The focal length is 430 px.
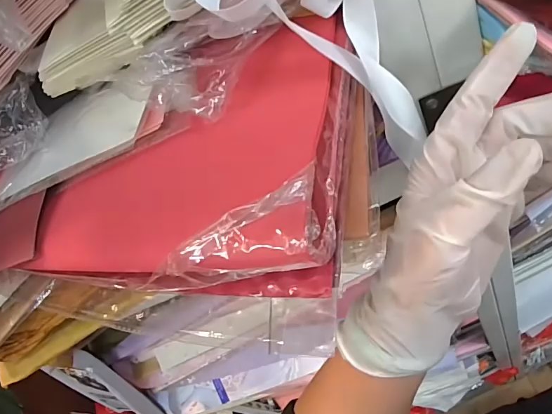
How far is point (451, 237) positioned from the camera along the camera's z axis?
0.563ft

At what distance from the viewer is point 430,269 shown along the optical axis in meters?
0.182

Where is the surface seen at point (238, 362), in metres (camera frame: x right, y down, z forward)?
(-0.065, 0.210, 0.572)

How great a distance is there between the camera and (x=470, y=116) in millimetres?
192

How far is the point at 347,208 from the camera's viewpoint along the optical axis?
0.215 metres

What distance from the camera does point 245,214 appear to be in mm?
185

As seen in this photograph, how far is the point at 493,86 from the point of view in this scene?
7.46 inches

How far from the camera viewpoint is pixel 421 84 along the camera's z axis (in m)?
0.283

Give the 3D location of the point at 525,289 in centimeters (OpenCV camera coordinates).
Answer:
(53.9, 19.8, 82.9)

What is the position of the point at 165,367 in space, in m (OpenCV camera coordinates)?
(-0.171, 0.218, 0.563)

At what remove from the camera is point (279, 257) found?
0.585 ft

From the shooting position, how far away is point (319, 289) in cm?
19.7
